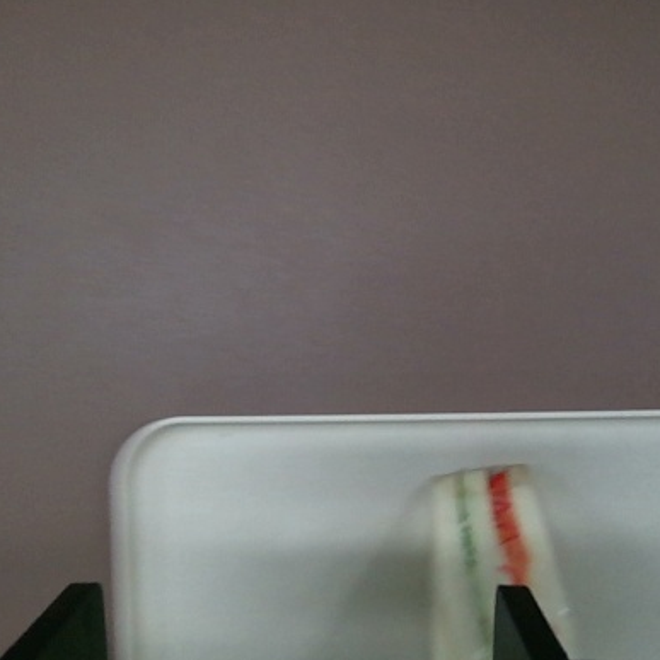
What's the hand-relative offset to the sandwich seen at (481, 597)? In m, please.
It needs 0.076 m to the right, 0.080 m down and 0.150 m forward.
